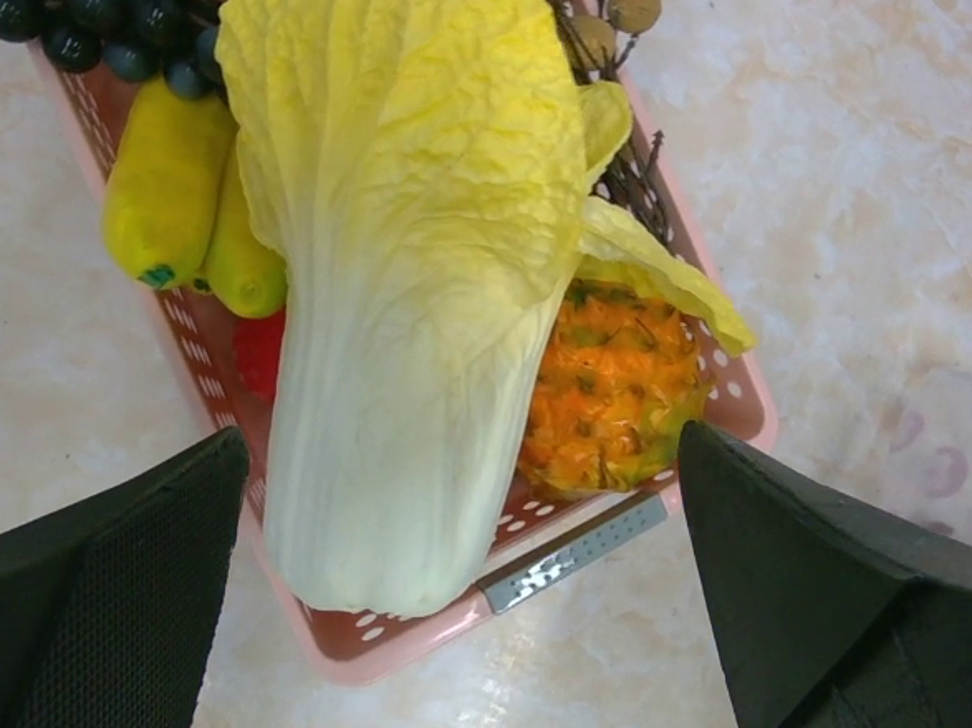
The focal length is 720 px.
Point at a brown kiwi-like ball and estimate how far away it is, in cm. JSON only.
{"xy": [633, 4], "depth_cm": 28.6}
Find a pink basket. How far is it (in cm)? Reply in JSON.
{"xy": [555, 538], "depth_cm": 27.3}
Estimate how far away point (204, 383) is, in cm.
26.2
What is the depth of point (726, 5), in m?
0.413
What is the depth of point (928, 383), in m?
0.422
